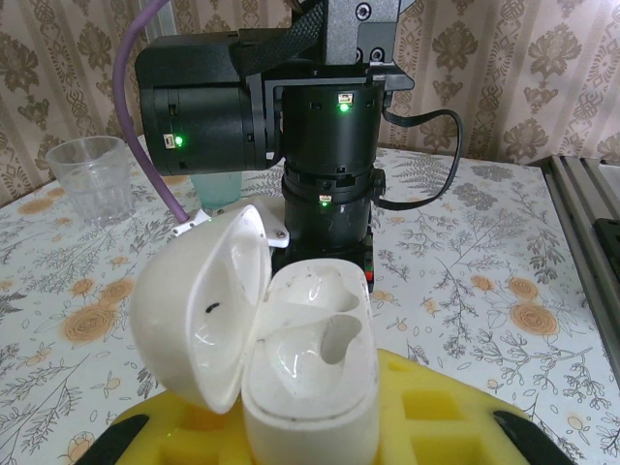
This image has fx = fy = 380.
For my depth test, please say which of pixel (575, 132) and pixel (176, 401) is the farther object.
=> Pixel (575, 132)
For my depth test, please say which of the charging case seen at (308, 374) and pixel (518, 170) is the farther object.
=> Pixel (518, 170)
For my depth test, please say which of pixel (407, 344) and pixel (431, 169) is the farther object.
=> Pixel (431, 169)
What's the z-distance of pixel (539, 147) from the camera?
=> 62.9 centimetres
